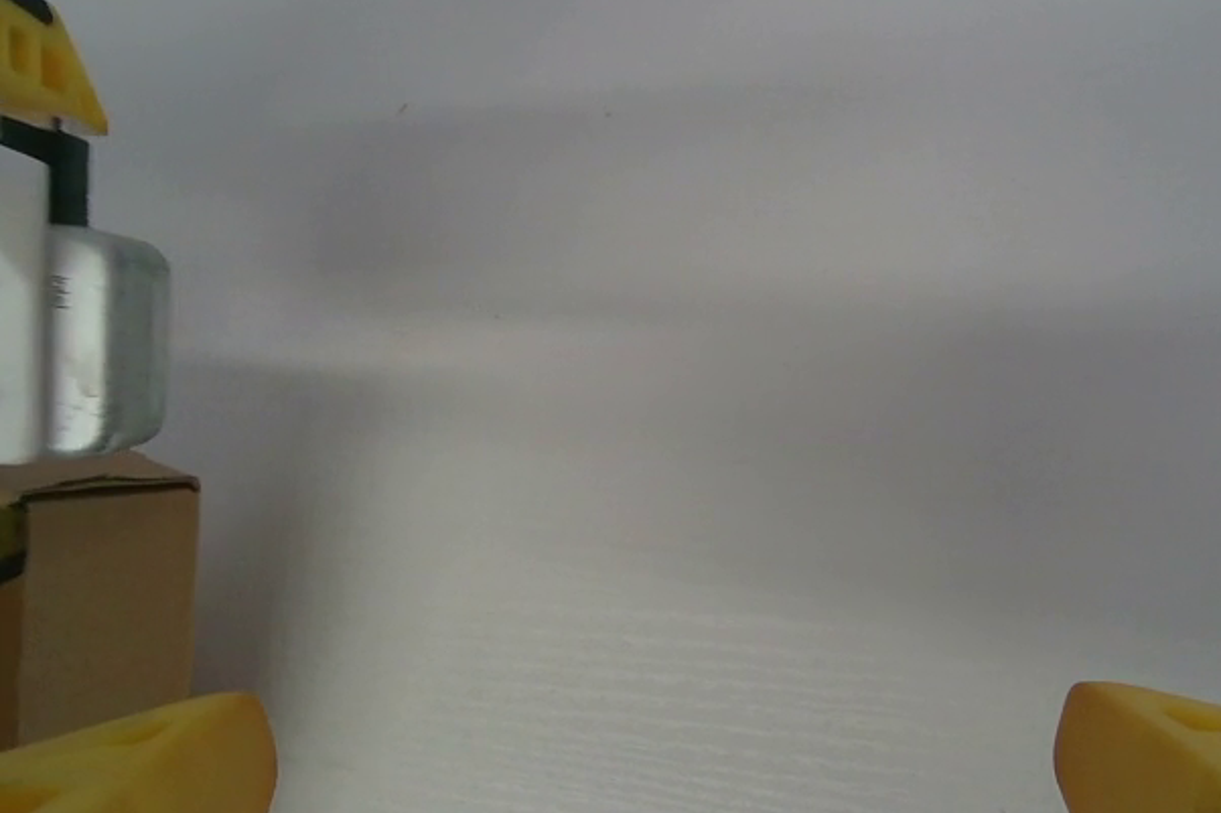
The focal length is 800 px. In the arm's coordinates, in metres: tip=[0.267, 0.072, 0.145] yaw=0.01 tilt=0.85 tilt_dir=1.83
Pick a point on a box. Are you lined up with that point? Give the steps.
Box: pixel (96, 530)
Going straight down, the gripper lands at: (794, 722)
Offset right in the picture ~ -0.156 m
Offset up in the picture ~ 0.045 m
Picture right, in the arm's axes = (cos(yaw), sin(yaw)) = (cos(0.01), sin(0.01)) = (1.000, 0.010)
Picture up, in the arm's axes = (-sin(yaw), cos(yaw)) = (-0.010, 1.000)
Move = offset right * picture right + offset up * picture up = -0.156 * (1.000, 0.010) + 0.045 * (-0.010, 1.000) = (-0.156, 0.043) m
Goal = tip + move = (0.267, 0.072) + (-0.156, 0.043) = (0.111, 0.115) m
Length of the move = sqrt((-0.156)**2 + 0.043**2) = 0.162 m
Lined up (within 0.02 m)? 0.162 >= 0.02, so no
